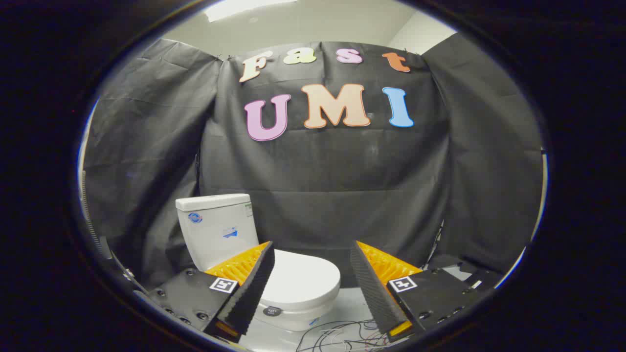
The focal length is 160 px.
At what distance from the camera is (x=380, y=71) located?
70.0 centimetres

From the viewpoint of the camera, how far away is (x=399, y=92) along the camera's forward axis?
0.704m

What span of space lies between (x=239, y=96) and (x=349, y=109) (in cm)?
71.4

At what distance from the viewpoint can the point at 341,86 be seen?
0.726 meters

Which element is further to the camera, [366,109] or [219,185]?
[219,185]

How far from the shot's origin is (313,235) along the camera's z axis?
82.5 cm

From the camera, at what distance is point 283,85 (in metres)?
0.755

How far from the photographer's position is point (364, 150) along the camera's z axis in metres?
0.766

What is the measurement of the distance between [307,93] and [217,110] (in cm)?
63.0

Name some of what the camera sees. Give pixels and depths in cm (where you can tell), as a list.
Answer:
- white ceramic toilet (230, 229): 61.4 cm
- smooth pale floor (349, 305)
- glossy white ceramic-looking toilet (293, 288)

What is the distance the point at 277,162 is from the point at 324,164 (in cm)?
24.8

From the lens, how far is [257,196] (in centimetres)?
84.0

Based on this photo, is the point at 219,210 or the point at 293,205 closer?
the point at 219,210

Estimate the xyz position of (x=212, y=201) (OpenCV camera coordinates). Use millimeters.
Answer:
(-414, 87, 538)

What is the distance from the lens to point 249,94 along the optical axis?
0.802m

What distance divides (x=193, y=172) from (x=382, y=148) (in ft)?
3.715

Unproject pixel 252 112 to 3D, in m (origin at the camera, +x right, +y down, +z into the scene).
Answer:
(-0.382, -0.479, 0.809)
